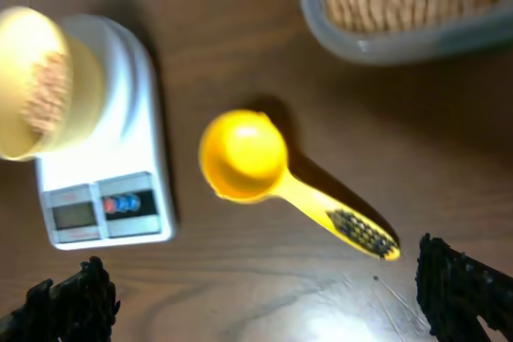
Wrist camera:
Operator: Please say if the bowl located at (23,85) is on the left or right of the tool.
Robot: left
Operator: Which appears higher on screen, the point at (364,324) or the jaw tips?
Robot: the jaw tips
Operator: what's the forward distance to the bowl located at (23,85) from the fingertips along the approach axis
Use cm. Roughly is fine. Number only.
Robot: 21
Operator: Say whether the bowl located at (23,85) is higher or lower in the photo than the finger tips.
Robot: higher
